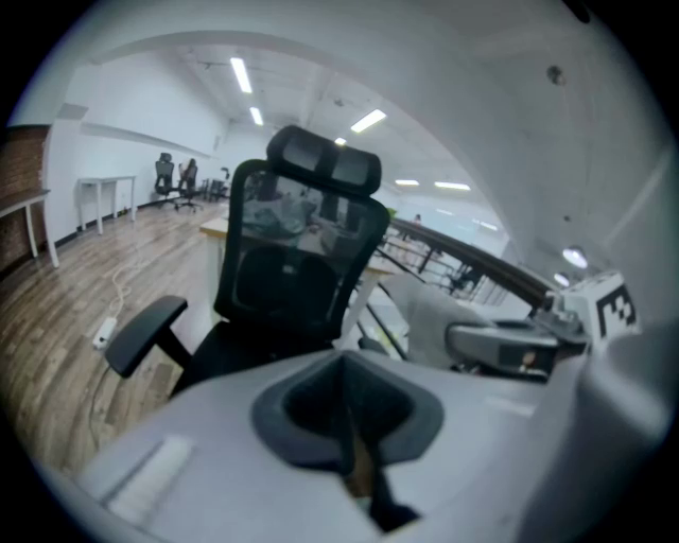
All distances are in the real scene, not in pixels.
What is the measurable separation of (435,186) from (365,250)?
18.639ft

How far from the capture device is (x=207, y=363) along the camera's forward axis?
340 millimetres

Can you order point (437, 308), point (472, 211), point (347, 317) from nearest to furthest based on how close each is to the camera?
1. point (437, 308)
2. point (347, 317)
3. point (472, 211)

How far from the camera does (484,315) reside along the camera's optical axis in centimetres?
12.4

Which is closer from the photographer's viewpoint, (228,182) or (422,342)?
(422,342)

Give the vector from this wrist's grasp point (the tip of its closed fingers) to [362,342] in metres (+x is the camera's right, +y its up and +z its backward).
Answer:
(0.054, -0.145, -0.316)

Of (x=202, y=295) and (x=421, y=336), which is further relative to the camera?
(x=202, y=295)

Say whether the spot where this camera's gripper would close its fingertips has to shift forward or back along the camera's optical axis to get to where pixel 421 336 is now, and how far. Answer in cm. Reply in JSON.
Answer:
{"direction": "forward", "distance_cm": 5.4}

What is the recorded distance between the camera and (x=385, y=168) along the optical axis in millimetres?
4700

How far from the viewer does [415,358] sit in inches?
7.03

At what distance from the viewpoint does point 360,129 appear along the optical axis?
2.906 meters

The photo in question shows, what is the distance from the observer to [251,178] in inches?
15.90

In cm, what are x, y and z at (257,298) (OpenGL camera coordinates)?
(-26.6, -8.6, -47.3)

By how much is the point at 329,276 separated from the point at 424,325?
37.3 centimetres

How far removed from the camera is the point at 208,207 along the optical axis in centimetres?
321.5

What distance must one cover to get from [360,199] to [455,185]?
502.7 cm

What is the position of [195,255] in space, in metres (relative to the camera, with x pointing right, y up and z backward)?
(-1.663, 0.194, -1.456)

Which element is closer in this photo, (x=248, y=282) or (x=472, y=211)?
(x=248, y=282)

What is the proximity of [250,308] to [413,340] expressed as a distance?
488 millimetres

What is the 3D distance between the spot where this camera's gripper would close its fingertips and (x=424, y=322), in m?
0.100

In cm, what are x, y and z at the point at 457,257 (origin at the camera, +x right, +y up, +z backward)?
(44.8, 5.6, -52.6)

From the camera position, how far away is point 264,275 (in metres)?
0.463

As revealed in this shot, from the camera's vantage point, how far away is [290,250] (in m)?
0.468

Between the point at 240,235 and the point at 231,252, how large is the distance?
0.190 feet

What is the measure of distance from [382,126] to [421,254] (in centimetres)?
321.8

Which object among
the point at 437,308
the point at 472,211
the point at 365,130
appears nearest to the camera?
the point at 437,308

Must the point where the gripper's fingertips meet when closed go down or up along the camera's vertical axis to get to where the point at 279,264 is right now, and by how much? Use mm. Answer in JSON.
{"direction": "up", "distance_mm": 76}
